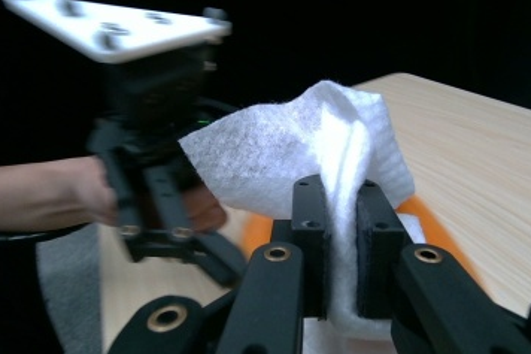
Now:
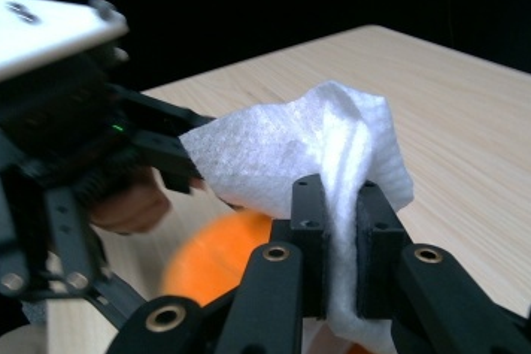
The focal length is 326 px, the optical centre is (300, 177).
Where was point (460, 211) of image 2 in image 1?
[510, 267]
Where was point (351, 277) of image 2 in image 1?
moved
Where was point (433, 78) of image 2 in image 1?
[466, 125]
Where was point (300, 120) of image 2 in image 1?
moved
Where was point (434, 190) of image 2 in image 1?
[481, 243]
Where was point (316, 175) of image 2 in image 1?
moved
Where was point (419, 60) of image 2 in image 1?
[450, 106]
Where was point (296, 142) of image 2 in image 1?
moved
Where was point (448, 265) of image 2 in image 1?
on the gripper
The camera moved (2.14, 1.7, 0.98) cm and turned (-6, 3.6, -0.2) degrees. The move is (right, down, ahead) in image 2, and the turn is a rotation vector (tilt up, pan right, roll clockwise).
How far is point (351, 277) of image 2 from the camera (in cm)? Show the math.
Match in image 1: it moved, so can't triangulate
Depth ≈ 8.3 cm
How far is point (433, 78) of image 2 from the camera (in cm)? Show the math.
Match in image 1: (466, 125)
Lens distortion: small
With the camera's turn undone = (466, 125) rotated by (6, -3.6, 0.2) degrees = (445, 92)
Disparity in y = 92 - 78 = 14 px
Pixels from centre = 92 - 177 = -85 px
Depth = (focal length × move down - pixels from centre × move ahead) / disparity = (326 × 1.7 - (-85) × 0.98) / 14 = (554.2 - (-83.3)) / 14 = 637.5 / 14 = 45.5 cm
